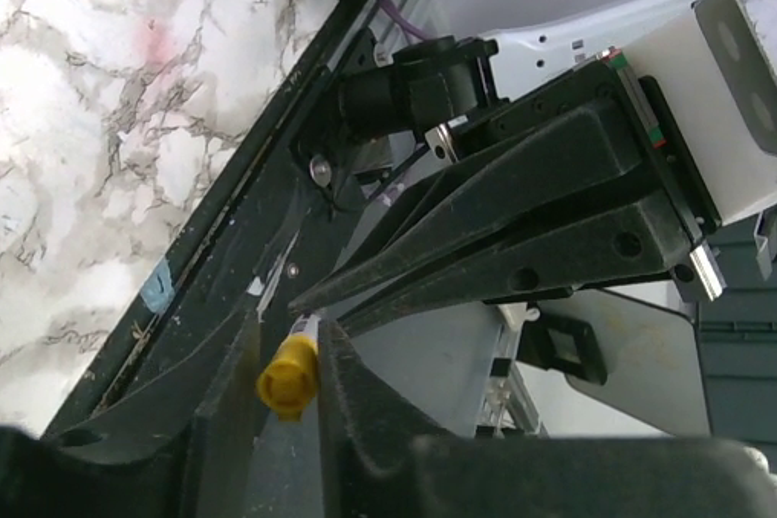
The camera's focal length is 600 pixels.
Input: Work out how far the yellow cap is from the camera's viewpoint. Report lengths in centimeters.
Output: 12.8
